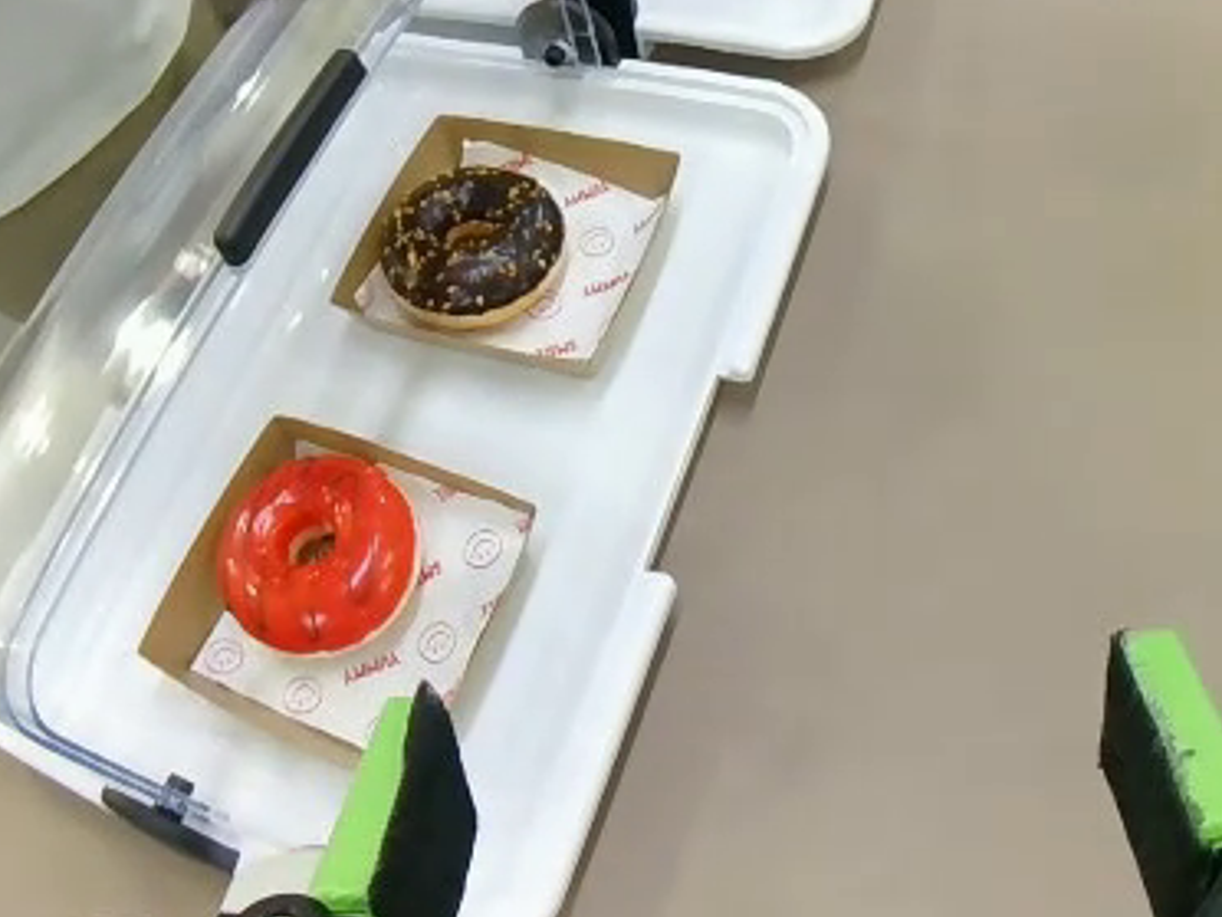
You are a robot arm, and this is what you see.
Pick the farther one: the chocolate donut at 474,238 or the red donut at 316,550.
the chocolate donut
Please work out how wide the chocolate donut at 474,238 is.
~9.2 centimetres
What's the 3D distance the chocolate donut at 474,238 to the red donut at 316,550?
~17.5 centimetres
